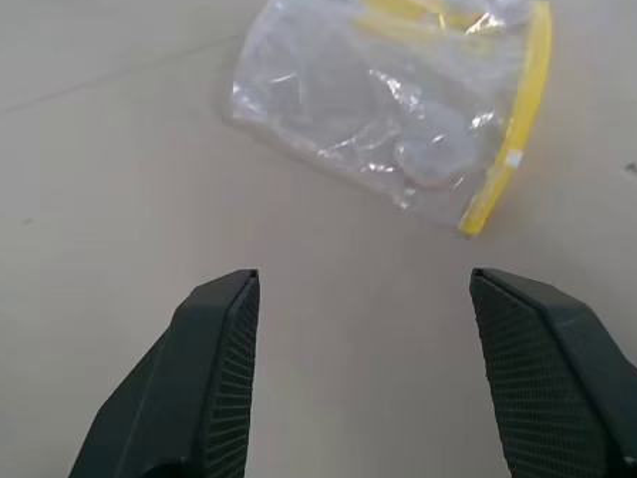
Which one is less deep in the scene, the surface at 545,391 or the surface at 512,103?
[a] the surface at 545,391
[b] the surface at 512,103
a
Find which of the surface at 444,242 and the surface at 196,359 lies farther from the camera.
[a] the surface at 196,359
[b] the surface at 444,242
b
Give the depth of the surface at 619,362 relative to the camera.
[a] 13.9 cm
[b] 3.3 cm
[c] 6.8 cm
c
